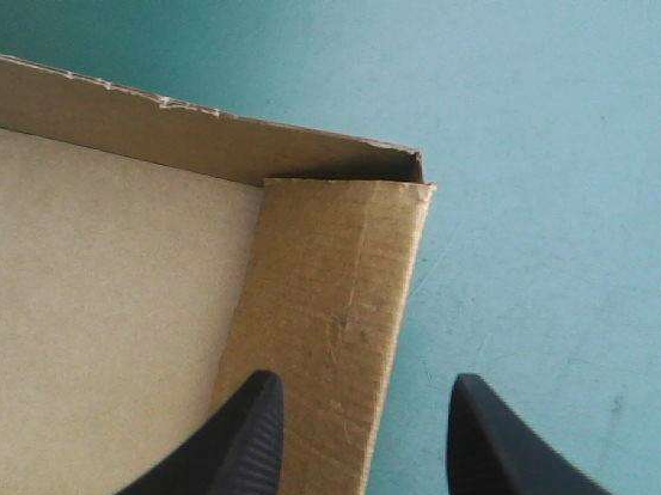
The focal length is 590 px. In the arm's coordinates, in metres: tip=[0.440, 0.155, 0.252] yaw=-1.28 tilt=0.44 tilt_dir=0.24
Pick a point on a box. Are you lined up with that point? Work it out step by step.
Box: at (176, 248)
Where the gripper would land: (351, 353)
Error right in the image ~ -0.084 m
Error up in the image ~ 0.048 m
Image right, in the arm's axes = (cos(yaw), sin(yaw)) = (cos(-1.28), sin(-1.28)) = (0.287, -0.958)
Image up, in the arm's axes = (-sin(yaw), cos(yaw)) = (0.958, 0.287)
Move = error right * image right + error up * image up = -0.084 * (0.287, -0.958) + 0.048 * (0.958, 0.287) = (0.022, 0.094) m
Target = tip + move = (0.440, 0.155) + (0.022, 0.094) = (0.462, 0.249) m
Length of the move = sqrt(0.022**2 + 0.094**2) = 0.097 m
Lined up (within 0.02 m)? 0.097 >= 0.02, so no
